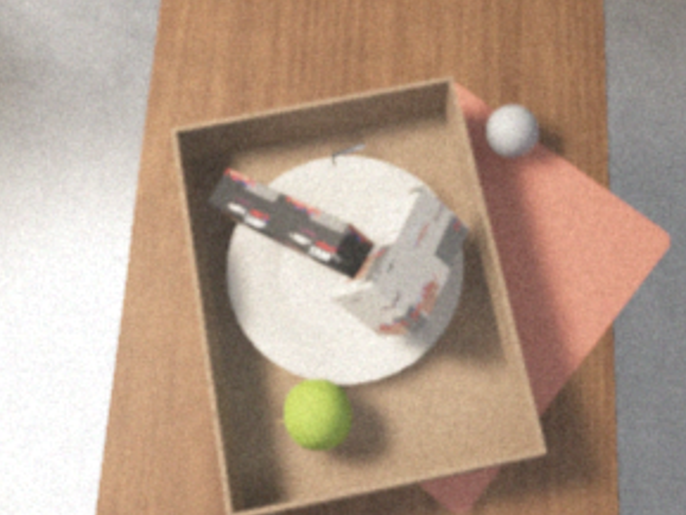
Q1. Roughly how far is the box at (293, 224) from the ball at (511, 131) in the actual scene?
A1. 0.262 meters.

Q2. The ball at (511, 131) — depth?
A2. 0.914 meters.

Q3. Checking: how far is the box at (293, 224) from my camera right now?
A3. 0.830 meters.

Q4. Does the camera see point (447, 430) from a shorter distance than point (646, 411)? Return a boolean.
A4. True

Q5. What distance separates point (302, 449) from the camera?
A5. 0.880 meters.

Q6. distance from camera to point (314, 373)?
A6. 0.884 meters.

